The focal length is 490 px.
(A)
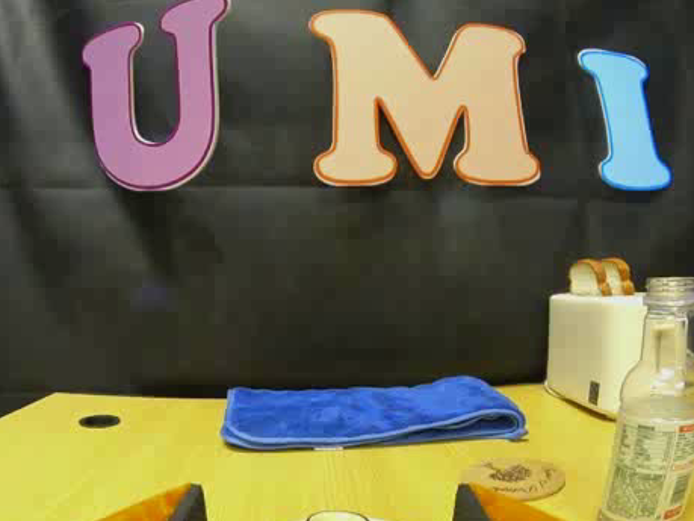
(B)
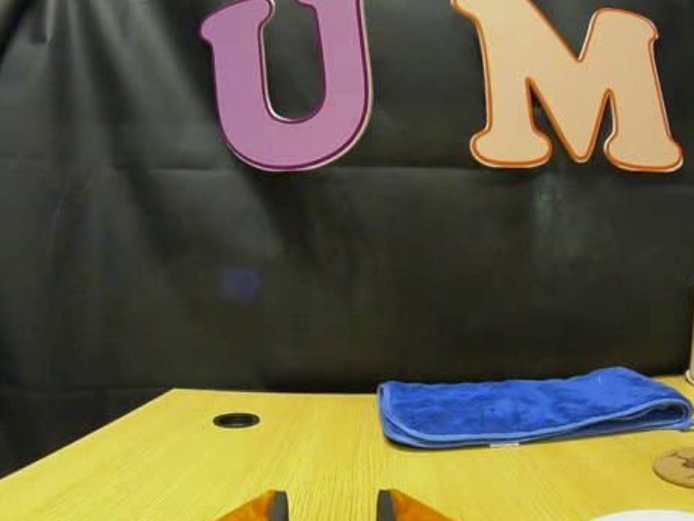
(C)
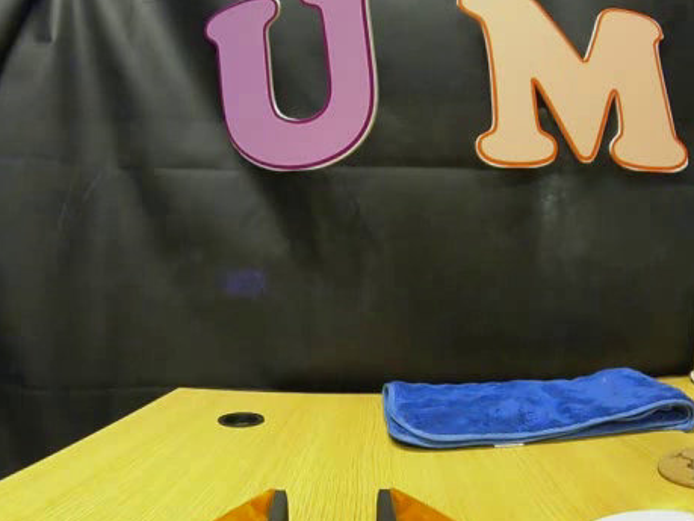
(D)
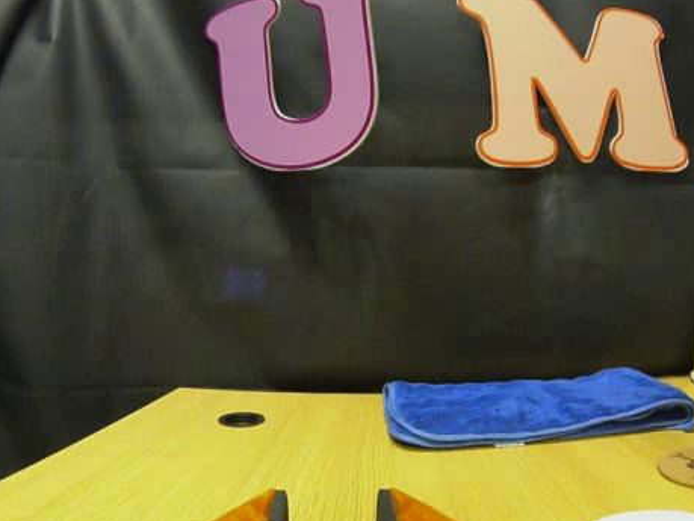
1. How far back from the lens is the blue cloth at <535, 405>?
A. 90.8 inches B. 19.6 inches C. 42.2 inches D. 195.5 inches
B. 19.6 inches
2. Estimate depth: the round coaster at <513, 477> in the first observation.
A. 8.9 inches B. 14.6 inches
B. 14.6 inches
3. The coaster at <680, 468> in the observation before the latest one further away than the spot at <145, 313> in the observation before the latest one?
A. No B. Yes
A. No
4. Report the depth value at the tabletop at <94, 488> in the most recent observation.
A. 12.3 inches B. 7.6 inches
A. 12.3 inches
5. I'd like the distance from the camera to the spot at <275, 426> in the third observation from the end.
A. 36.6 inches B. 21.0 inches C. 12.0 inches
B. 21.0 inches
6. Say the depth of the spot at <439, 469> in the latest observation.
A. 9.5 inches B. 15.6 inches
B. 15.6 inches
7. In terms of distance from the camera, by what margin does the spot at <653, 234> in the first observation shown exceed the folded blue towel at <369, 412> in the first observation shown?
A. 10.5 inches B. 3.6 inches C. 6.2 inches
C. 6.2 inches
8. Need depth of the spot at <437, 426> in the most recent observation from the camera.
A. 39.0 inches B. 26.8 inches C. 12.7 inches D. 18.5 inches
D. 18.5 inches
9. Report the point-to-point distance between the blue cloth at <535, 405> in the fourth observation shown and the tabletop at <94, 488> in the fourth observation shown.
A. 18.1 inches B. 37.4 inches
A. 18.1 inches
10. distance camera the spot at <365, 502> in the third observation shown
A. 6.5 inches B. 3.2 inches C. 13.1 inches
C. 13.1 inches
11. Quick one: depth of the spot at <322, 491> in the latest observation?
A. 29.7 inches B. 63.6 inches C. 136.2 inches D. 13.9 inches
D. 13.9 inches
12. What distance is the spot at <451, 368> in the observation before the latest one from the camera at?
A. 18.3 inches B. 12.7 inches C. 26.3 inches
C. 26.3 inches
